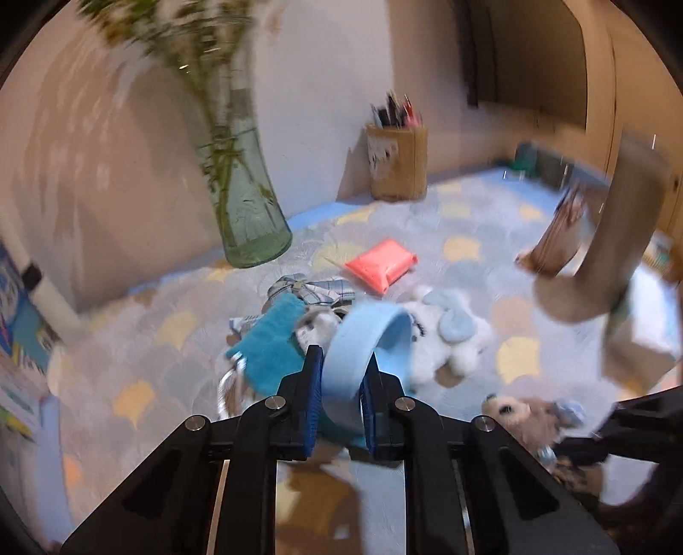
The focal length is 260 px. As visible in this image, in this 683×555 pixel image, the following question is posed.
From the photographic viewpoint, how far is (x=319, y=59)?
0.864ft

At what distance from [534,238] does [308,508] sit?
1.279 feet

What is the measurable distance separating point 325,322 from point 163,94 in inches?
12.91

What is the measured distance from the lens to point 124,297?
283 millimetres

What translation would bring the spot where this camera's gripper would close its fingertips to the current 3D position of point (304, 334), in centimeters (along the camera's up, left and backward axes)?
(0.6, 2.0, -2.1)

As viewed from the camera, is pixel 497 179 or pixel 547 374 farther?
pixel 497 179

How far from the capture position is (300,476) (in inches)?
5.31

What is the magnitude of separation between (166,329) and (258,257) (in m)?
0.140

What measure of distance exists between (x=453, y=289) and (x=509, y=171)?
488 mm

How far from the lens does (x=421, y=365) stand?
15.7cm

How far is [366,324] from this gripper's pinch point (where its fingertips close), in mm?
29

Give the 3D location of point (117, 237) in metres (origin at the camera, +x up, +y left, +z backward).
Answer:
(0.067, 0.308, -0.266)

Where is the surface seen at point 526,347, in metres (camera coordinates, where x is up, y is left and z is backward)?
(-0.053, -0.161, -0.180)

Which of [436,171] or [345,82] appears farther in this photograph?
[436,171]

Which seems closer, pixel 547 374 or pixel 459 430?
pixel 459 430

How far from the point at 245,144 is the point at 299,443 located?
28.8 centimetres

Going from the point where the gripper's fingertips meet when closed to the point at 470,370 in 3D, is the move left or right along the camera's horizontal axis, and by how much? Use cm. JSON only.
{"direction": "right", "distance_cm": 9.3}

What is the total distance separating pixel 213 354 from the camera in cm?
21.2

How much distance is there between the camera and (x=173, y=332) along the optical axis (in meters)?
0.234

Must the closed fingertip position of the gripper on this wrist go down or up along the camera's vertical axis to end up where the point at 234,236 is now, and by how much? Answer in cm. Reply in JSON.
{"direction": "up", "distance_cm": 9.4}

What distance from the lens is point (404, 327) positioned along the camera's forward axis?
140 millimetres

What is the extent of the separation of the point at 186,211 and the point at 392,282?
11.19 inches

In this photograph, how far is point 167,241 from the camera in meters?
0.314

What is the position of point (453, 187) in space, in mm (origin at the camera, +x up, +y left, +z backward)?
(170, -200, -403)

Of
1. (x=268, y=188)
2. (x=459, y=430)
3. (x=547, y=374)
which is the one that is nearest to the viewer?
(x=459, y=430)

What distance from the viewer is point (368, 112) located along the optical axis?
347 millimetres

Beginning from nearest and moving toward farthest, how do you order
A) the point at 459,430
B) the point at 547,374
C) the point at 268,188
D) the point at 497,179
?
the point at 459,430, the point at 547,374, the point at 268,188, the point at 497,179
